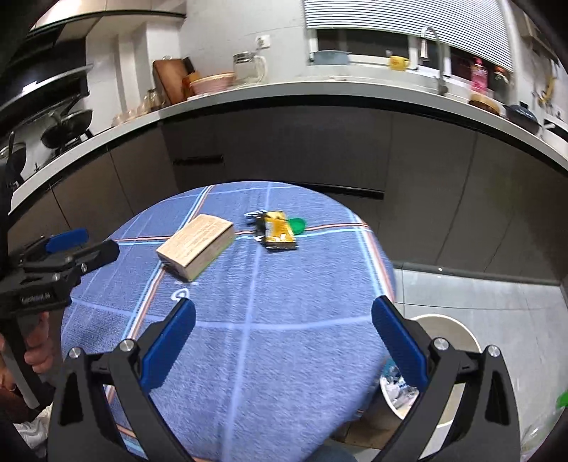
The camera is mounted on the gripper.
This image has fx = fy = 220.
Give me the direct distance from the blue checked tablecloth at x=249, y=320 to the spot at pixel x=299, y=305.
5.9 cm
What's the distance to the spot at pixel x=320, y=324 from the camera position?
21.2 cm
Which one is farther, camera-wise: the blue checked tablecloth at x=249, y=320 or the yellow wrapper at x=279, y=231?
the yellow wrapper
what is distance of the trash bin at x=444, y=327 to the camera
28.3 cm
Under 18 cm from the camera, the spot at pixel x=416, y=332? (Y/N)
Y
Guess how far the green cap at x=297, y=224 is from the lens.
34.7 cm
